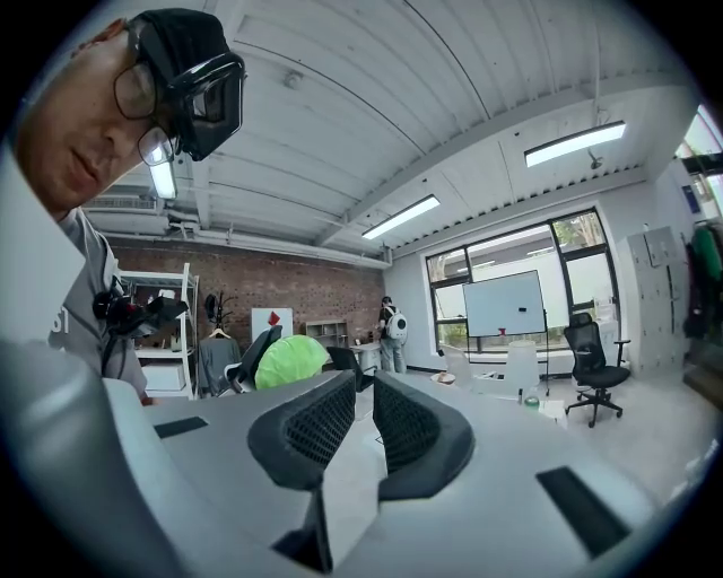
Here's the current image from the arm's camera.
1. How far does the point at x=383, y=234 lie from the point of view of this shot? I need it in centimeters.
325.7 cm
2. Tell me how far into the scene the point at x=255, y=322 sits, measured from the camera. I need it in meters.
1.854 m
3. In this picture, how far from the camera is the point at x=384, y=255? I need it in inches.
164.8 in
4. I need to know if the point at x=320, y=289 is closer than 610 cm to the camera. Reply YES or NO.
YES
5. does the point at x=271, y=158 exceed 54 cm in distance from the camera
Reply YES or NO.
YES
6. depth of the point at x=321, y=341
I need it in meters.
2.950 m
